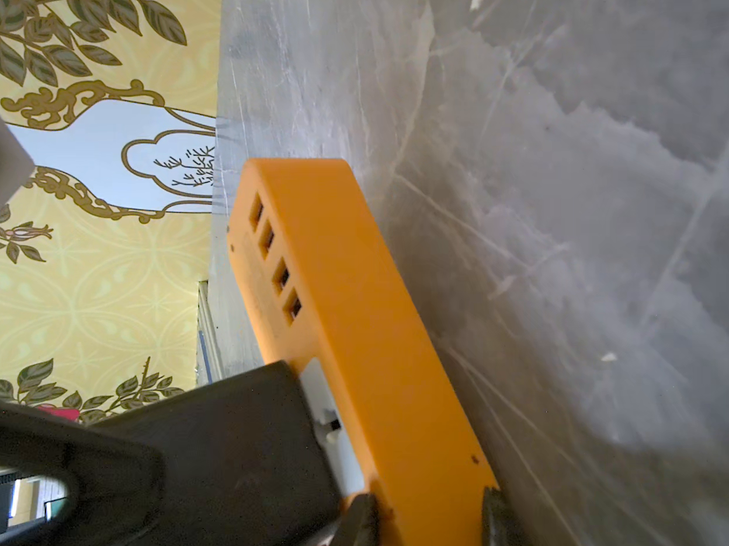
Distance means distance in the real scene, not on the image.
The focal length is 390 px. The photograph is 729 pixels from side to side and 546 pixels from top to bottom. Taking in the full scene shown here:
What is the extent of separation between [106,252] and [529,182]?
59.5 centimetres

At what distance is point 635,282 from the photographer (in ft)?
0.195

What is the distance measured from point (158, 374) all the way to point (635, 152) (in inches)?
30.45

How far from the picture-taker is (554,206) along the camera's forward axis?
72 millimetres

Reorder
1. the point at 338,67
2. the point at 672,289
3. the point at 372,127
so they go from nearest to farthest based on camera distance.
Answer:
the point at 672,289
the point at 372,127
the point at 338,67

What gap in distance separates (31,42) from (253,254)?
1.416 feet

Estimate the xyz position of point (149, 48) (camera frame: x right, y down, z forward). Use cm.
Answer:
(-21.1, -21.0, 44.0)

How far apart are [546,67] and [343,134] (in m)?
0.097

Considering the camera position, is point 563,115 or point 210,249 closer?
point 563,115

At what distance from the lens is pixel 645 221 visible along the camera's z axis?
58mm

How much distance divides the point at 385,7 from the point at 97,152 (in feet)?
1.514

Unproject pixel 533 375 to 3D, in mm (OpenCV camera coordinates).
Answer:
(35, 20, 76)

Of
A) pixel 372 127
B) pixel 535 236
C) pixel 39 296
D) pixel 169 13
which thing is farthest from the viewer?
pixel 39 296

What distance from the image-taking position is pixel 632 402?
6.0 centimetres

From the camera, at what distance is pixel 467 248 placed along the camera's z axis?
3.67 inches

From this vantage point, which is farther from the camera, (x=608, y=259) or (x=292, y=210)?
(x=292, y=210)

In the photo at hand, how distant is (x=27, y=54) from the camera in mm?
418

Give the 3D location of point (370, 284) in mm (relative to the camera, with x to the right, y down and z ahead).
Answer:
(2, 3, 105)

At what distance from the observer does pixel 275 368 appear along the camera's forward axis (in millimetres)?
118

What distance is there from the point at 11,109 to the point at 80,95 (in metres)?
0.058

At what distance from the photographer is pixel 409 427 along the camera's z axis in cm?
8.7

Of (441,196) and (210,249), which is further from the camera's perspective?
(210,249)

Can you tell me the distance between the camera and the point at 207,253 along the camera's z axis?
60.2 cm
